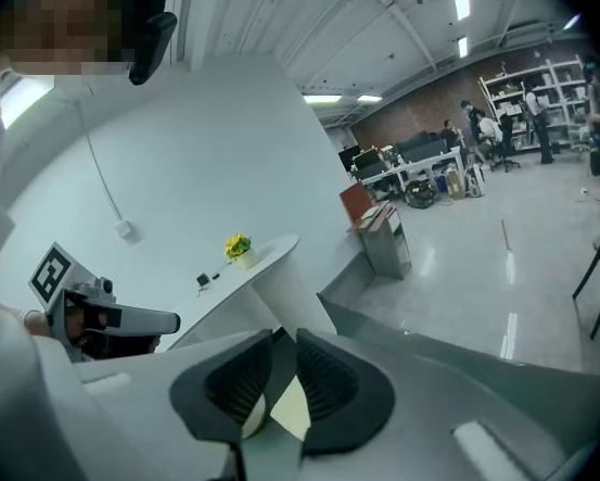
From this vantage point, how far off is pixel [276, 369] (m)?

0.958 m

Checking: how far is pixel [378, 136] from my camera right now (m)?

5.024 m

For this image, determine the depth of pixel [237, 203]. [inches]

43.3 in

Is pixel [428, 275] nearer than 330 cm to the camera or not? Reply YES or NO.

YES

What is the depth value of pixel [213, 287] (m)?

0.760 m

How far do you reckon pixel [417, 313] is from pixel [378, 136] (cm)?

602.1 cm

